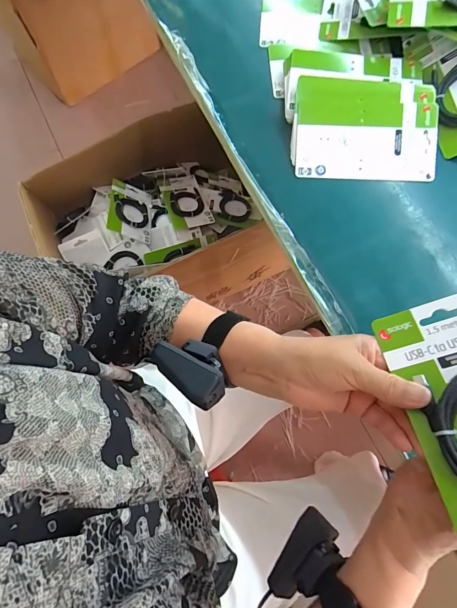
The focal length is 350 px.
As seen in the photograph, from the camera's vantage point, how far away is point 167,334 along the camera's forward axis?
0.34 meters

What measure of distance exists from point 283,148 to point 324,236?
138 millimetres

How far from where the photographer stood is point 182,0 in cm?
53.8

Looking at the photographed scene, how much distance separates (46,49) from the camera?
1.18 meters

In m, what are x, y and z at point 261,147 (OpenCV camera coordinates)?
(0.045, -0.214, 0.472)

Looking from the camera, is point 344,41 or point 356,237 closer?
point 356,237

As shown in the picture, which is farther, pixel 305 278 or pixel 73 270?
pixel 305 278

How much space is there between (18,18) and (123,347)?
128.2 centimetres

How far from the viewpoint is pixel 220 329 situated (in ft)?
1.06

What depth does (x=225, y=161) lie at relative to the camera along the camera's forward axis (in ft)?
3.42

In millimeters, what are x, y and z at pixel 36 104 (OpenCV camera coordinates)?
(-771, -806, 1389)

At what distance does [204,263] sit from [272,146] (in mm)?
343

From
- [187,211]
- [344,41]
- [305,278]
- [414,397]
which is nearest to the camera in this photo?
[414,397]

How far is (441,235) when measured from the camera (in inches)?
17.19

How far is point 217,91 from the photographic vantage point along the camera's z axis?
1.642 feet

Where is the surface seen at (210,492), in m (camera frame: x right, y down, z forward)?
(-0.021, 0.225, 0.411)

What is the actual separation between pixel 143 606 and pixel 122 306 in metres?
0.22

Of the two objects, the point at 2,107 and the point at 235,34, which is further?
the point at 2,107

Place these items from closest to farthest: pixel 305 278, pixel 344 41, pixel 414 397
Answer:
1. pixel 414 397
2. pixel 305 278
3. pixel 344 41

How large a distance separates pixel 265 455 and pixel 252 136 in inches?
34.37

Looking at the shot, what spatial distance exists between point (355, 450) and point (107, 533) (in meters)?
0.96

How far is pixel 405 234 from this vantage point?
437mm

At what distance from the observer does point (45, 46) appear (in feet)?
3.83
